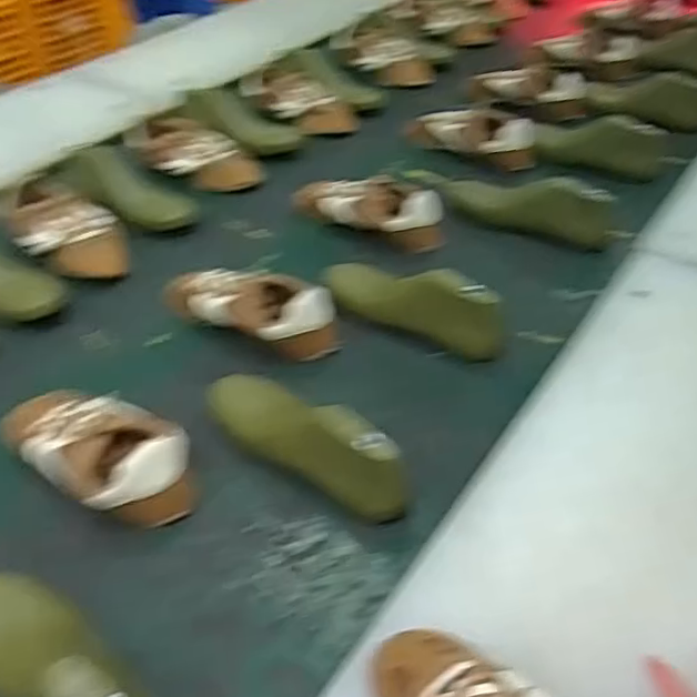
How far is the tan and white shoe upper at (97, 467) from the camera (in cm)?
66.8
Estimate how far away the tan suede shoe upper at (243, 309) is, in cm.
82.1
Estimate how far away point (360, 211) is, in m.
0.954
